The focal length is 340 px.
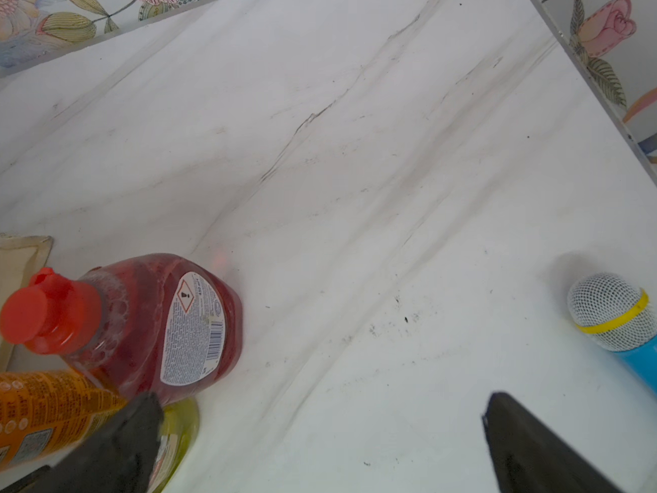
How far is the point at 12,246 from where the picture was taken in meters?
0.338

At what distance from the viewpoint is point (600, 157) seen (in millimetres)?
334

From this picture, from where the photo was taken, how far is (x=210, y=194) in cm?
36.3

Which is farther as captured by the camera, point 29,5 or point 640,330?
point 29,5

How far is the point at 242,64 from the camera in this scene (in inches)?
15.84

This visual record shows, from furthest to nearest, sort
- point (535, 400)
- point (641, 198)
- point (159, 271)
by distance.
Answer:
point (641, 198), point (535, 400), point (159, 271)

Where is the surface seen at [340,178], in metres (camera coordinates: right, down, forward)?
(0.012, -0.068, 0.353)

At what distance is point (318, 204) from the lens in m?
0.348

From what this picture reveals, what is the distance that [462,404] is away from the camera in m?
0.295

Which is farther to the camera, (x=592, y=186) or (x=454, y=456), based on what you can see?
(x=592, y=186)

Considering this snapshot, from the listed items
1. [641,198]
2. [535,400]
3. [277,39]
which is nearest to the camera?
[535,400]

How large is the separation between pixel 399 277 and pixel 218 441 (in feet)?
0.692

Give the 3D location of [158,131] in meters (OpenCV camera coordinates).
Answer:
(-0.204, -0.129, 0.390)

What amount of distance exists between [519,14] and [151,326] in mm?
477

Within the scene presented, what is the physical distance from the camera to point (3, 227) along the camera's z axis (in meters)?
0.380

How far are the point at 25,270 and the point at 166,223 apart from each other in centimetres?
15.2

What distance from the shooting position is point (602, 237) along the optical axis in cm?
31.6

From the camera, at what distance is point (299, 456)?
0.296m

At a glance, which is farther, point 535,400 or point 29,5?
point 29,5

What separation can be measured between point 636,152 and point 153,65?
55.2cm

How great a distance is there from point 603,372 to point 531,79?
0.274 meters

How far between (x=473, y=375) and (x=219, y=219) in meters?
0.278

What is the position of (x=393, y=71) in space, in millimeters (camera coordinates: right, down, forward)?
(74, -189, 378)
